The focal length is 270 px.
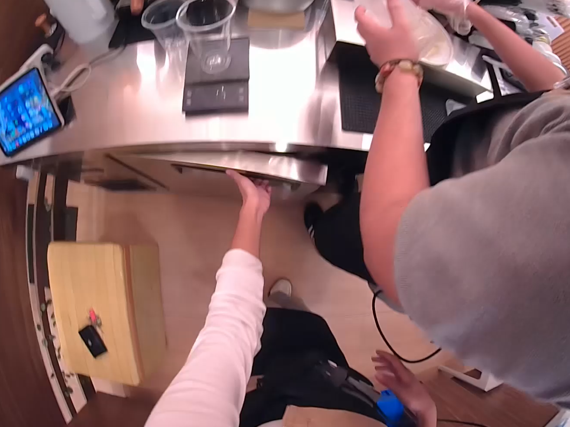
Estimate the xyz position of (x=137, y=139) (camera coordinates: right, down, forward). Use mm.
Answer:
(-690, -359, 1086)

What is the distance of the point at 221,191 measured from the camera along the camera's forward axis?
1.09 metres

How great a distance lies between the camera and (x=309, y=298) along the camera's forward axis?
1211 millimetres

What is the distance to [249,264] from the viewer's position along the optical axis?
403 millimetres

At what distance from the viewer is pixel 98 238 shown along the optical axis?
1.14 m

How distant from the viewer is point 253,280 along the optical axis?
0.39m

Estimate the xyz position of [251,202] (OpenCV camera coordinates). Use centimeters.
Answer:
(-6.7, -2.1, 52.7)

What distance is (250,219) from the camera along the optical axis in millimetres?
500

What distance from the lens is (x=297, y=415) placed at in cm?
22.0

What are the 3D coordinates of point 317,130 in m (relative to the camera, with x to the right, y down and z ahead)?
(0.088, -0.229, 0.704)

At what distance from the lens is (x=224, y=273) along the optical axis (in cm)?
37.8

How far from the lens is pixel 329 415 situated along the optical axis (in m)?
0.22
